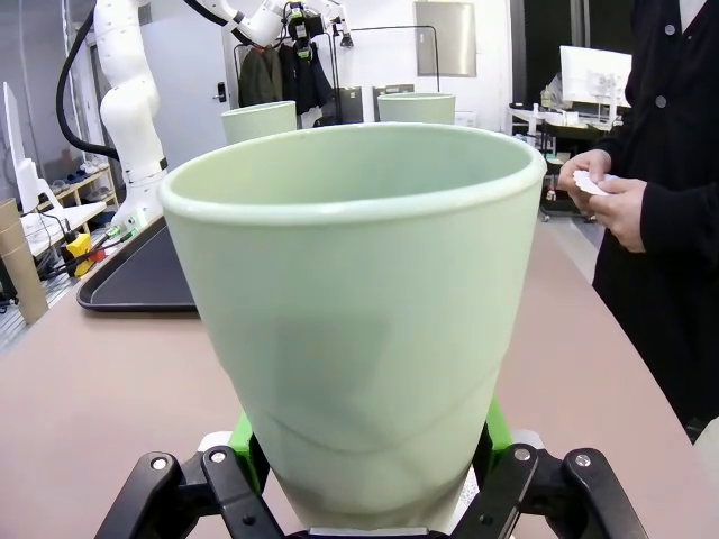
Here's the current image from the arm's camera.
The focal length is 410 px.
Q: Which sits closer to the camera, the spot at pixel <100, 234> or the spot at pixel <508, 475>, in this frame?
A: The spot at pixel <508, 475> is the nearer one.
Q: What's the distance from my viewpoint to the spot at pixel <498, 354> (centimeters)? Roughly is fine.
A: I'd estimate 8 centimetres.
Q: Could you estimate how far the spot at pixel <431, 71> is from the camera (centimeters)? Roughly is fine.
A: Approximately 358 centimetres.
